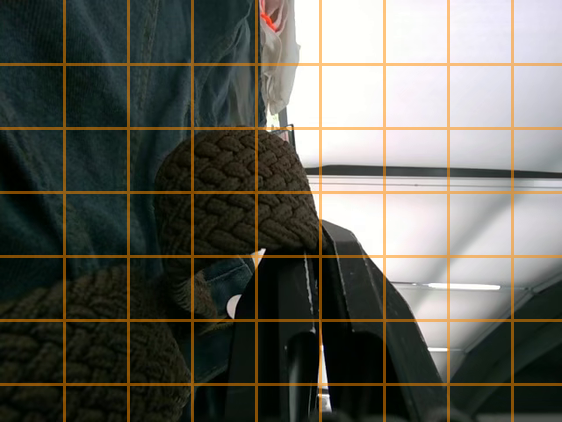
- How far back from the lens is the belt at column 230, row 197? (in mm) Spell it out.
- Seventy-four millimetres
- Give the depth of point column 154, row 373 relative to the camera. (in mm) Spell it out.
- Seventy-five millimetres
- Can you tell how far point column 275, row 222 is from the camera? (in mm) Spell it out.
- Seventy-four millimetres
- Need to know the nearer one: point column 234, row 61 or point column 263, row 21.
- Point column 234, row 61
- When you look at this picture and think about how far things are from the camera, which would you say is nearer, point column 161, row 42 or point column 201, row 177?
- Point column 201, row 177
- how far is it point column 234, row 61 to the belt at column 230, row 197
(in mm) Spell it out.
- Two hundred seventy millimetres
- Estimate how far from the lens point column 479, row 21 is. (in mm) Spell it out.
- Eight hundred seventy millimetres
